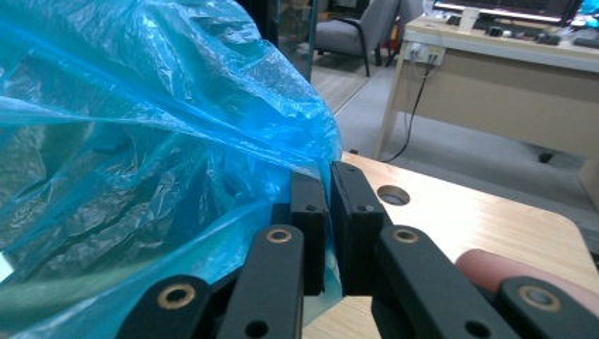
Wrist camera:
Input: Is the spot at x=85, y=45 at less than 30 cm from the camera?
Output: yes
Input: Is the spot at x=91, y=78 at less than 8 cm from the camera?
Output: no
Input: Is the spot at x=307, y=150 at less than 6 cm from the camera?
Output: no
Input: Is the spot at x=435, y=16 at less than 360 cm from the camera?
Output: yes
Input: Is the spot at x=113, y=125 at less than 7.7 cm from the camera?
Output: no
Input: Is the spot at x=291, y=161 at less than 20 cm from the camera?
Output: yes
